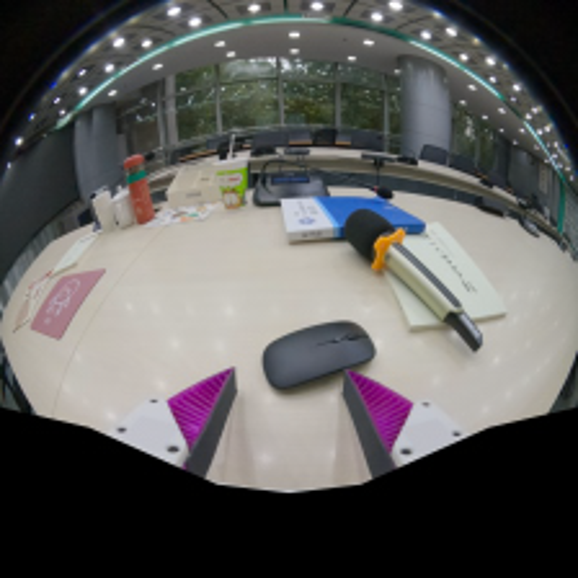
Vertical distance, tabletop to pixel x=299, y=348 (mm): 21
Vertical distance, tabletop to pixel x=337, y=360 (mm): 20
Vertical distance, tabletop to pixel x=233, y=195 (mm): 43
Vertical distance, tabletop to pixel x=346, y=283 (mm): 0
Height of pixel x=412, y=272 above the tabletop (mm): 40
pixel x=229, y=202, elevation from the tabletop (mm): 26
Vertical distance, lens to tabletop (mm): 196
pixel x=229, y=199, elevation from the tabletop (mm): 32
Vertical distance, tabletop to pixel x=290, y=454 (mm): 0
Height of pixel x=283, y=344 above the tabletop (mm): 20
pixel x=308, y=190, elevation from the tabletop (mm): 29
